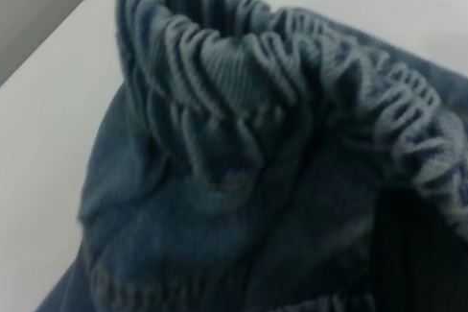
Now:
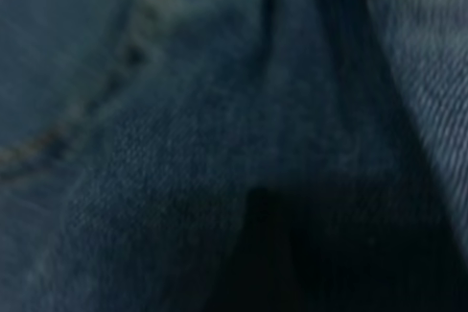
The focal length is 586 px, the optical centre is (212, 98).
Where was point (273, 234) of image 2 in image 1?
on the gripper
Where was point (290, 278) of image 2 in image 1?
on the gripper
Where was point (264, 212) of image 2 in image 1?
on the gripper
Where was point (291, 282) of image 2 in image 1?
on the gripper
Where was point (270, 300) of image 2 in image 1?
on the gripper
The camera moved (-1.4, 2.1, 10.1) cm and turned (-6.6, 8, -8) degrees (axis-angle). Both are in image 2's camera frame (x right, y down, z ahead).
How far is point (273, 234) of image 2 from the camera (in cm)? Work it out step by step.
Match in image 1: it moves with the camera, so can't triangulate
Depth by eye ≈ 10.5 cm
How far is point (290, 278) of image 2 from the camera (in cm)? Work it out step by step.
Match in image 1: it moves with the camera, so can't triangulate
Depth by eye ≈ 9.2 cm
